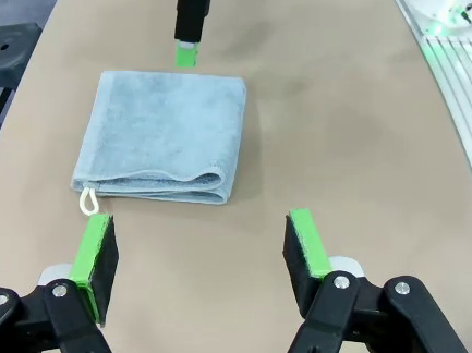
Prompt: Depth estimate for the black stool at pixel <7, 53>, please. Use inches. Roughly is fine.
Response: 53

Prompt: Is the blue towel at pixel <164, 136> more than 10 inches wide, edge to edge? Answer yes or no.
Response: no

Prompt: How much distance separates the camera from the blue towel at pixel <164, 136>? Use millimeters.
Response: 453

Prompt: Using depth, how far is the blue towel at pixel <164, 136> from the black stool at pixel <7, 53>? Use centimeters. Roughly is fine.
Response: 115

